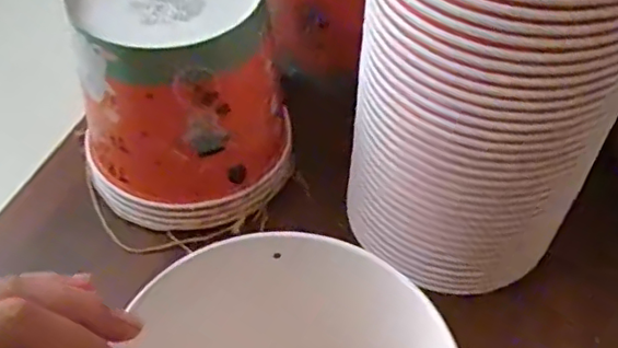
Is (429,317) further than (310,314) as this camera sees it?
No

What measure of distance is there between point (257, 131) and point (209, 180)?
5.0 centimetres

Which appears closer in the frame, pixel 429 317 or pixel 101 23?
pixel 429 317

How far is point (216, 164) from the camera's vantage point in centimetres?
47.3

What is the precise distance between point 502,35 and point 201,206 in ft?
0.836

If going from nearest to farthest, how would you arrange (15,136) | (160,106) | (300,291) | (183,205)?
(300,291) < (160,106) < (183,205) < (15,136)

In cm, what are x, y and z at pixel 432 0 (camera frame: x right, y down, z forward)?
(6.3, -8.8, 33.4)

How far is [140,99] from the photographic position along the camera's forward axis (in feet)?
1.410

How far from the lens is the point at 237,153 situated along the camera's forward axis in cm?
47.9

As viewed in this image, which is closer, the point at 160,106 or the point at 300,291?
the point at 300,291

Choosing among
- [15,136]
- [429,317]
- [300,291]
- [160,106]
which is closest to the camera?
[429,317]

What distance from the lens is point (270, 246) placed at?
340 millimetres

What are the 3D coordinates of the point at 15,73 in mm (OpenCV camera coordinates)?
(-301, -102, 684)

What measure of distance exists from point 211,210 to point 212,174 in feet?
0.106

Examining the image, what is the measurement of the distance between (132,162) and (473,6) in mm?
267

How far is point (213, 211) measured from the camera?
0.493 m

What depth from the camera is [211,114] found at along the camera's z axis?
450 millimetres

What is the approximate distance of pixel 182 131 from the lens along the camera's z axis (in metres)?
0.448

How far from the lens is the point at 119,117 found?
450 mm

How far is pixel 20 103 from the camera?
0.697 m

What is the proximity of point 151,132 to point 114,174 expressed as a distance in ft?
0.198

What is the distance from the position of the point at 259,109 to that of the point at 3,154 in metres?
0.441

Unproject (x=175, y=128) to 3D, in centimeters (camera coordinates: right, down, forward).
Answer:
(-9.0, -3.0, 44.7)
